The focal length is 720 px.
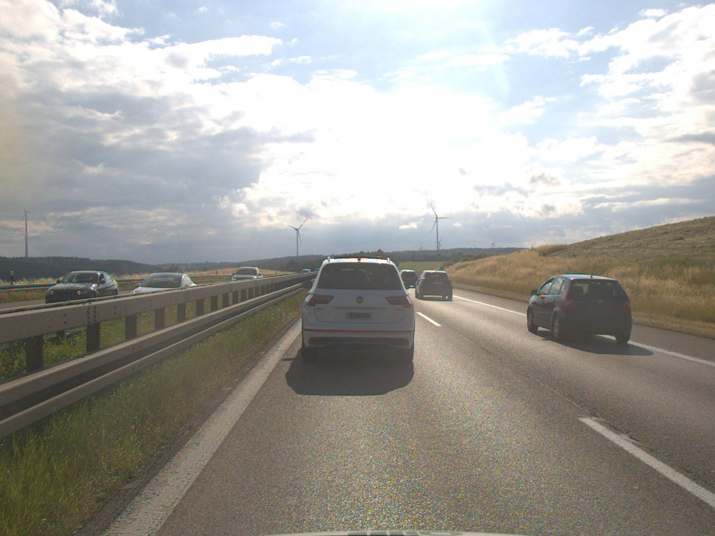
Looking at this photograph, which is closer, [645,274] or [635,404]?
[635,404]

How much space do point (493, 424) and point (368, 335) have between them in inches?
149

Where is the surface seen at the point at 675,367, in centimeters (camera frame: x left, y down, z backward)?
(-514, 153, -1160)

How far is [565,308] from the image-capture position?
15.5m

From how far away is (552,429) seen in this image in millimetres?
6996

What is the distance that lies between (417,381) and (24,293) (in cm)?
3214

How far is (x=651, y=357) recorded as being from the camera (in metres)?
13.1

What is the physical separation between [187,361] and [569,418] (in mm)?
4410

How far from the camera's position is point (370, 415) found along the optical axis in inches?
291

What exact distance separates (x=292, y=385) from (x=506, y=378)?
9.84 ft

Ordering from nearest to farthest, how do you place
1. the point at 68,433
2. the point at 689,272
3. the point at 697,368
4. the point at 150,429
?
the point at 68,433, the point at 150,429, the point at 697,368, the point at 689,272

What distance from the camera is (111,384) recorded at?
6514 mm

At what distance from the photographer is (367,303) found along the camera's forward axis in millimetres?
10994

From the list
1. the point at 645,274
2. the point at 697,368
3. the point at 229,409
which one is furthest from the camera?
the point at 645,274

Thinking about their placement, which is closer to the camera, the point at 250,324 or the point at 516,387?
the point at 516,387

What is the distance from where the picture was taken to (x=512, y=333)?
56.8 ft

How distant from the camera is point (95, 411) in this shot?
6118 mm

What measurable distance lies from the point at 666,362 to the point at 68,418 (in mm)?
10106

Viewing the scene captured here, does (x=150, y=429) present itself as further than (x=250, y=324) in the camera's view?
No

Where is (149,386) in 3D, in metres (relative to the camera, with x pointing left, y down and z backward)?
(2.02, 1.10, -7.03)

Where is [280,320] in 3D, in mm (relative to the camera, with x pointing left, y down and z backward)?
(1976, 1290, -18585)

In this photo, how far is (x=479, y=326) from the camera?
63.6ft

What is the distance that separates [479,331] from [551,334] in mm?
1757
